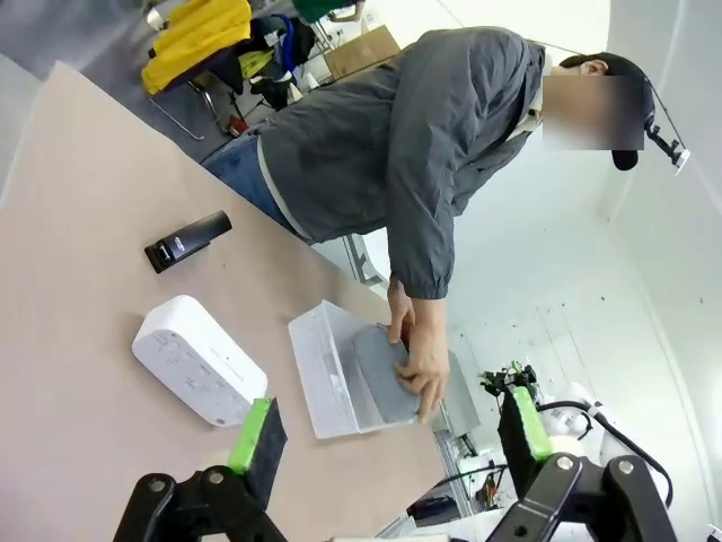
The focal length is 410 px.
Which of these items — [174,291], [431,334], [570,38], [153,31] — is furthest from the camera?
[570,38]

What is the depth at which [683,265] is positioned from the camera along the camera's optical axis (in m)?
2.553

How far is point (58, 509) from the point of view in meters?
0.195

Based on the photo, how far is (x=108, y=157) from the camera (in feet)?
1.270

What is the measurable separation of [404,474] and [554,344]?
3.223 m

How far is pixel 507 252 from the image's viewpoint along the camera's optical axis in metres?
4.112

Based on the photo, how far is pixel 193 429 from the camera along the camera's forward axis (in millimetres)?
368

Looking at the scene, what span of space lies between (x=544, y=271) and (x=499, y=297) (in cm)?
53.7

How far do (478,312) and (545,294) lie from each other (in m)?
0.704

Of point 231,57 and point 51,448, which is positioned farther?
point 231,57

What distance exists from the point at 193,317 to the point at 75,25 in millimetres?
2233

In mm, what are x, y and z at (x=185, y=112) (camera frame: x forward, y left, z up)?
(2352, 1228, 1197)

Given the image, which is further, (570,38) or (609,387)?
(609,387)

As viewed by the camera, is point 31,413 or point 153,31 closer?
point 31,413

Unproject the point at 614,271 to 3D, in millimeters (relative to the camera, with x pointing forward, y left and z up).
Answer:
(3514, -2411, 198)

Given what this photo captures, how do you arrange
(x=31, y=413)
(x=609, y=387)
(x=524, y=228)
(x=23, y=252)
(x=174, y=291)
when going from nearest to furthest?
(x=31, y=413) < (x=23, y=252) < (x=174, y=291) < (x=609, y=387) < (x=524, y=228)

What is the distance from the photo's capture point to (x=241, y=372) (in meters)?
0.370

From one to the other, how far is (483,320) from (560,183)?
155.4cm

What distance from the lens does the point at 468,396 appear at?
286.6 centimetres

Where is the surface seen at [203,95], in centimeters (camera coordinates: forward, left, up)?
(264.9, 124.7, 147.5)

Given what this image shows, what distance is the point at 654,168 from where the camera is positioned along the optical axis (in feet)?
8.492

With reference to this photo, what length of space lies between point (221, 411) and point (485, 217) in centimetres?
385.5

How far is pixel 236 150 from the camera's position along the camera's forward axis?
75.2cm
